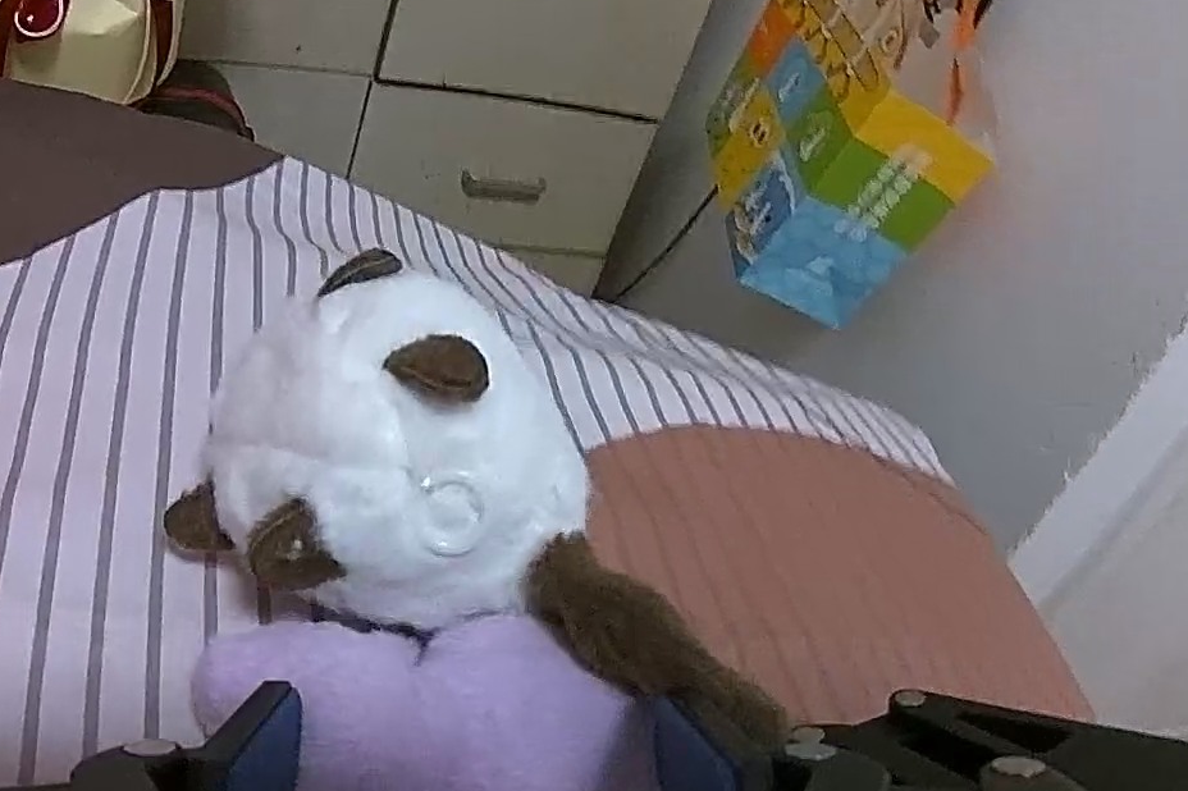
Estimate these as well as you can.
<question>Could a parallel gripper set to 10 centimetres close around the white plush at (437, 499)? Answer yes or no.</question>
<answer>Yes</answer>
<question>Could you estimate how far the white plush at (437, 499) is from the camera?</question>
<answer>16.9 centimetres</answer>
